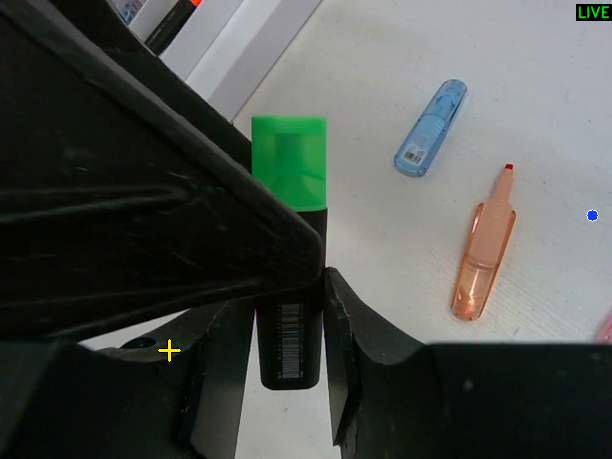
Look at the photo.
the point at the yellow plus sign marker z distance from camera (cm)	7
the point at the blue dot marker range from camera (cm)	25
